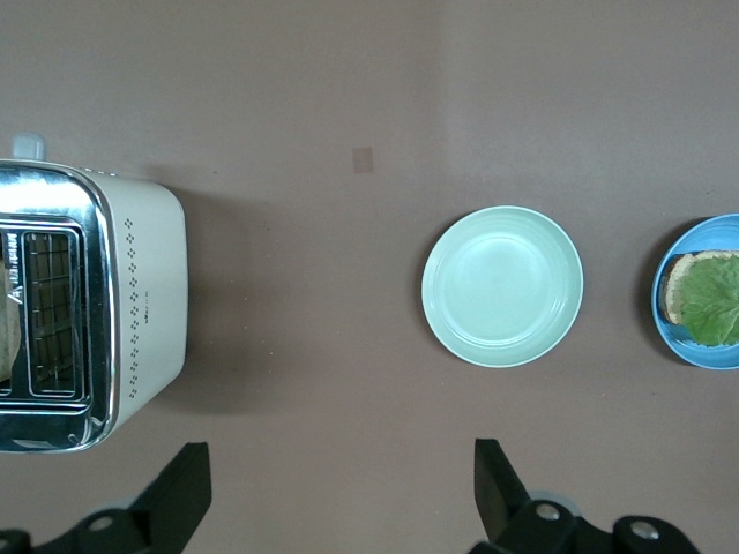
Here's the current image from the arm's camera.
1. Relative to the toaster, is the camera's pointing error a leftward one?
no
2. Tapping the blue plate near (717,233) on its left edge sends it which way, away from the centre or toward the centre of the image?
away from the centre
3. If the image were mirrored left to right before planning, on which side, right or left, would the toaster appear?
right
